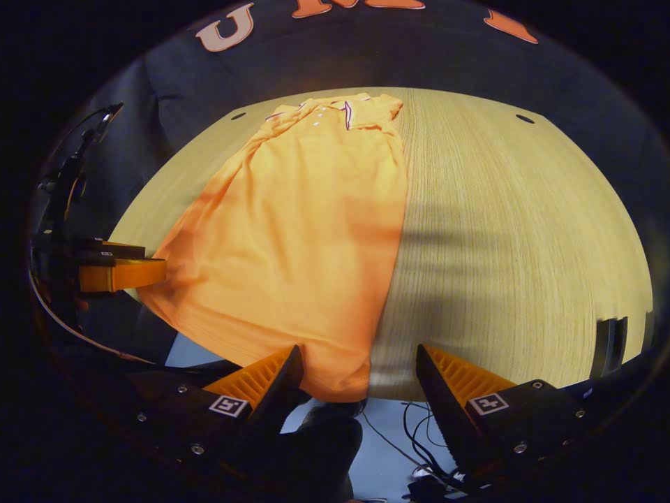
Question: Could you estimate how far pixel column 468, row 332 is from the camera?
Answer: 13.8 cm

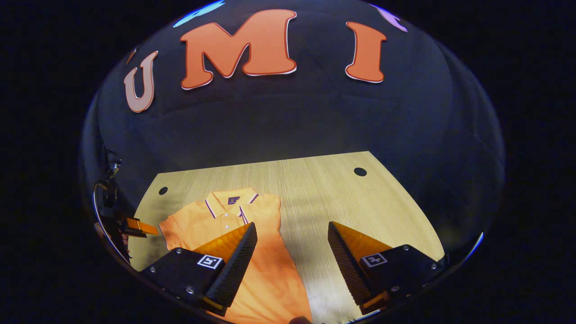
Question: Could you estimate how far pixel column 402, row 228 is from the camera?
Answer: 27.4 cm

